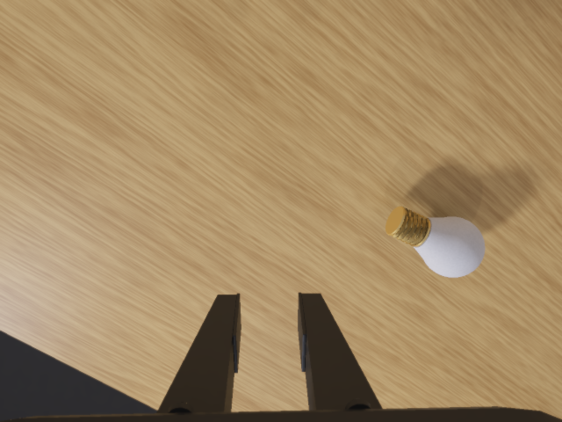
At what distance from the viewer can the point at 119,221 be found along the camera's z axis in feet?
0.67

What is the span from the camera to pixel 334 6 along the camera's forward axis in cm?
16.8

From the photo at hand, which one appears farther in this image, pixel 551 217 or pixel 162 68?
pixel 551 217

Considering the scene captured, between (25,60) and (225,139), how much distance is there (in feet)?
0.27

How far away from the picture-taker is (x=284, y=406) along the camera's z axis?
0.26m

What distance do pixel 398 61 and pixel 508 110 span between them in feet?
0.17

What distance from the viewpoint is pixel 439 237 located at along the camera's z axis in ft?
0.62

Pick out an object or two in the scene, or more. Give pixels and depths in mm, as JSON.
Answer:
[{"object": "bulb", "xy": [439, 241], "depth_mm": 189}]

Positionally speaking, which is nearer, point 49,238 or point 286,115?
point 286,115

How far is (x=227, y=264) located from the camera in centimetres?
21.7

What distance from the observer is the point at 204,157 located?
0.633 ft

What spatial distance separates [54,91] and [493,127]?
7.08 inches

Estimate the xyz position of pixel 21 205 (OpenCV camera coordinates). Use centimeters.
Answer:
(-11.5, -0.3, 20.1)

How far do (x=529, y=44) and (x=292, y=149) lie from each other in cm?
10.0

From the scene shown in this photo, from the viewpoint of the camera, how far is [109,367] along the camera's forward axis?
0.801 feet

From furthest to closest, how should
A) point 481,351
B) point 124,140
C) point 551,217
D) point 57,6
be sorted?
point 481,351 → point 551,217 → point 124,140 → point 57,6

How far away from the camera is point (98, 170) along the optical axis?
19.4 cm

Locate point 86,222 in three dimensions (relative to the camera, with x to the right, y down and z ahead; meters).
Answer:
(-0.088, 0.005, 0.205)
